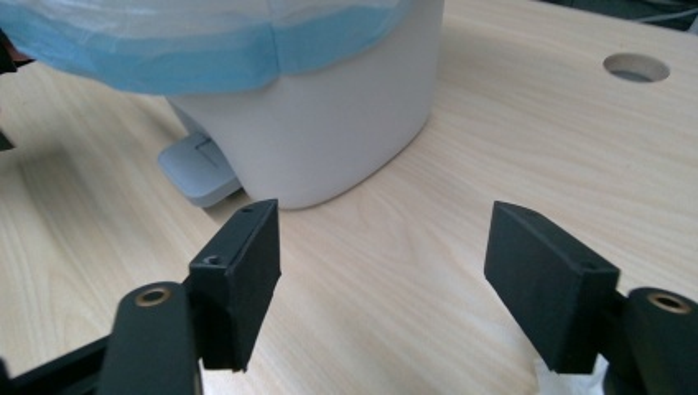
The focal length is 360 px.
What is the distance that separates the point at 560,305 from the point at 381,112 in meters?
0.172

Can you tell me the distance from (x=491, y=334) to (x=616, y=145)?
178 millimetres

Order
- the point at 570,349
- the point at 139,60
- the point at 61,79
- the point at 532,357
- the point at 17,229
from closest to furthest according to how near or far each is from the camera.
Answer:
the point at 570,349
the point at 139,60
the point at 532,357
the point at 17,229
the point at 61,79

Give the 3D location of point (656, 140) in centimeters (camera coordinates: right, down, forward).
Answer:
(22.1, -4.1, 25.5)

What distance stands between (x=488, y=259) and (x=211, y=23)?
0.122 metres

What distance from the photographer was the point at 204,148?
0.834 ft

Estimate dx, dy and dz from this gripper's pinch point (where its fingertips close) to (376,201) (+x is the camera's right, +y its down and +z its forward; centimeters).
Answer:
(1.0, -0.4, 13.3)

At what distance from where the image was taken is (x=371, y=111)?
217 millimetres

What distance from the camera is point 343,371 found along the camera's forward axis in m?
0.176

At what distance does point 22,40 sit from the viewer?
153 mm

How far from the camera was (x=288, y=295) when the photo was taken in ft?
0.676

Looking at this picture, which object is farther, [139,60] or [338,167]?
[338,167]

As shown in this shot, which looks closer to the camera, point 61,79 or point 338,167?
point 338,167

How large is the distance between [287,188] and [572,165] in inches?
7.74

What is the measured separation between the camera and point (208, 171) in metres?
0.239

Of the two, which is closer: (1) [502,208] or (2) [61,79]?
(1) [502,208]

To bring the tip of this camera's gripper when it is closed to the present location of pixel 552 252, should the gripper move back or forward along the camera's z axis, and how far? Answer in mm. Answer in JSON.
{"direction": "back", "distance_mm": 38}

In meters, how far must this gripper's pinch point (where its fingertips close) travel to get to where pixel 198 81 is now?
0.095

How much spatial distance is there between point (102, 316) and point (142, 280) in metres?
0.028

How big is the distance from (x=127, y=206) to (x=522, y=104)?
323mm

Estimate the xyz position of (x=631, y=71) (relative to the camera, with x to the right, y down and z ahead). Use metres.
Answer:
(0.266, -0.118, 0.334)

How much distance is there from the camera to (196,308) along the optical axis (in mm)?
69

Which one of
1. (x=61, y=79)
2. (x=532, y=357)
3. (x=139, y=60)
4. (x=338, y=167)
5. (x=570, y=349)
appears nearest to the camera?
(x=570, y=349)

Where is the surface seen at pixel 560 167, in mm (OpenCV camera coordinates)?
(148, -21, 248)

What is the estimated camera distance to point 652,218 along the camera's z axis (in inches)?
8.46

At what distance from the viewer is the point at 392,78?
0.215 meters

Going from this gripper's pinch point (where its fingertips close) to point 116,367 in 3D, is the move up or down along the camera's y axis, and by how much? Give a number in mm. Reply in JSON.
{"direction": "down", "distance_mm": 17}
